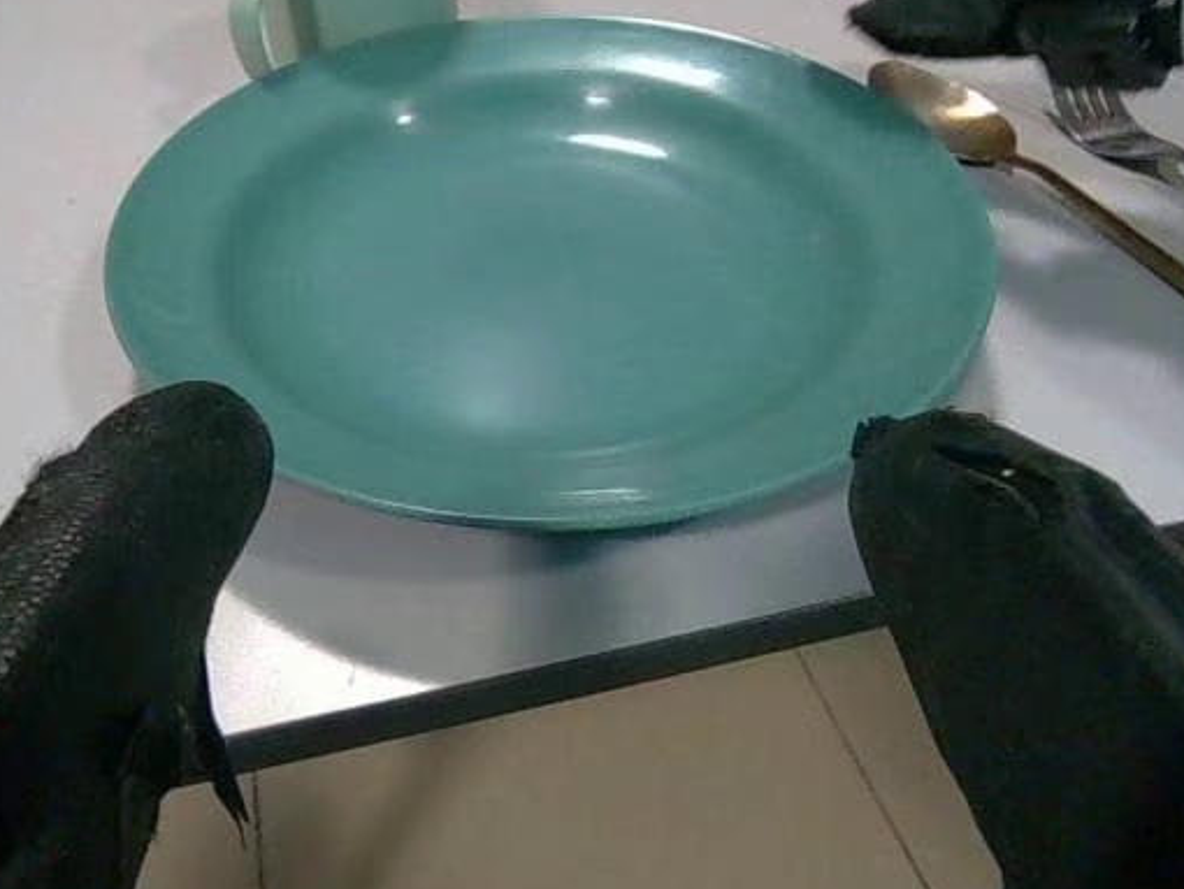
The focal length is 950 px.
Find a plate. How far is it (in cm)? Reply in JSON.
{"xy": [562, 275], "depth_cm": 27.5}
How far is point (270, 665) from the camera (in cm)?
19.2
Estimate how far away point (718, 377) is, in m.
0.24
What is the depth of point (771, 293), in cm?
26.2
